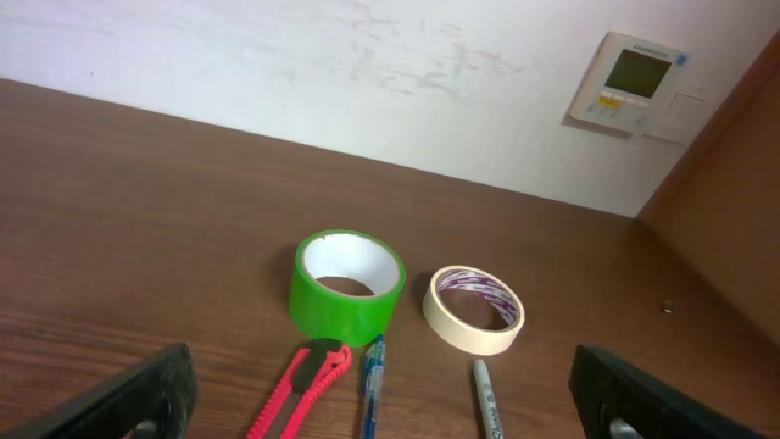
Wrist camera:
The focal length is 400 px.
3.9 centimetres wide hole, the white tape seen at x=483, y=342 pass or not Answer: no
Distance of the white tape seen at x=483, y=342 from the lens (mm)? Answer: approx. 331 millimetres
